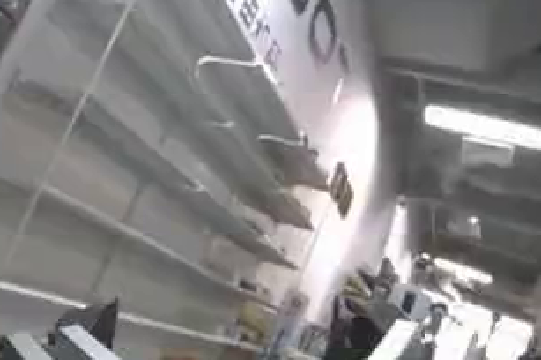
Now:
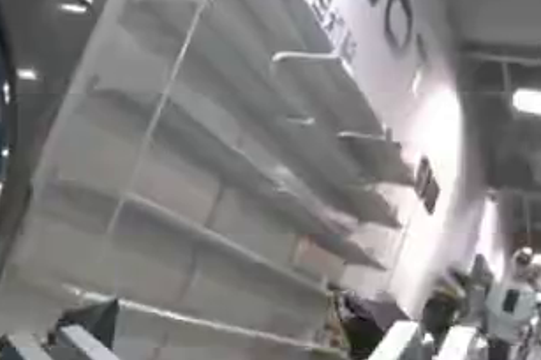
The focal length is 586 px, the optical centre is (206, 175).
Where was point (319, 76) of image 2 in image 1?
[242, 82]
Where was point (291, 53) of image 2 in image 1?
[216, 58]
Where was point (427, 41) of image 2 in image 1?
[349, 54]
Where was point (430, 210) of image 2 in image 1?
[343, 214]
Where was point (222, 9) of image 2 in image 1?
[150, 11]
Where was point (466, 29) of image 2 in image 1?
[385, 45]
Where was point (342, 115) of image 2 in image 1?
[262, 120]
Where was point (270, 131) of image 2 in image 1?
[191, 131]
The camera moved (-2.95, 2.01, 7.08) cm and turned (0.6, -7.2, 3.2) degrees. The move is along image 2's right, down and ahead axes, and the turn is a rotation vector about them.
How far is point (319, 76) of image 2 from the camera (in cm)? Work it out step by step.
In image 1: (242, 82)
Lens distortion: small
With the camera's turn undone = (242, 82) rotated by (-0.6, 7.2, -3.2) degrees = (312, 83)
Disparity in x = 312 − 319 = -7 px, too small to triangulate
Depth ≈ 268.2 cm
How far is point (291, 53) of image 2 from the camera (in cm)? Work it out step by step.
In image 1: (216, 58)
Lens distortion: small
With the camera's turn undone = (216, 58) rotated by (-0.6, 7.2, -3.2) degrees = (284, 61)
Disparity in y = 61 − 53 = 8 px, too small to triangulate
Depth ≈ 249.9 cm
